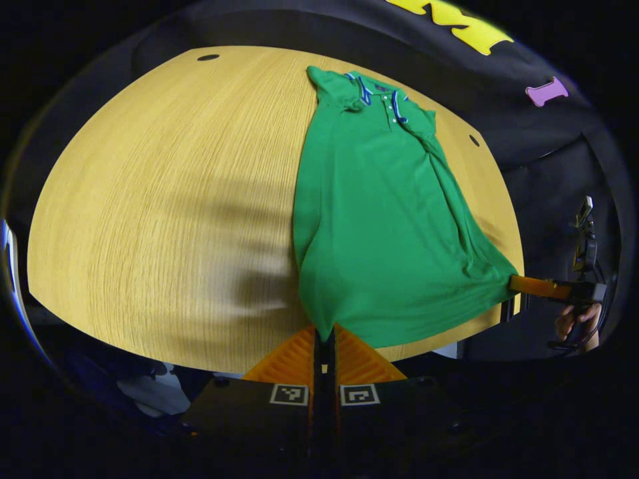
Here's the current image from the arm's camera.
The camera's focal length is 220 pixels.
the light wooden tabletop at (170, 199) camera range: 16.7 cm
the point at (411, 162) depth: 29.1 cm
farther object (the point at (158, 287) | the point at (303, 373)): the point at (158, 287)
front-most of the point at (493, 322), the point at (462, 316): the point at (462, 316)
lens-to-point at (208, 140) distance: 19.7 cm
the point at (156, 301) camera range: 14.0 cm
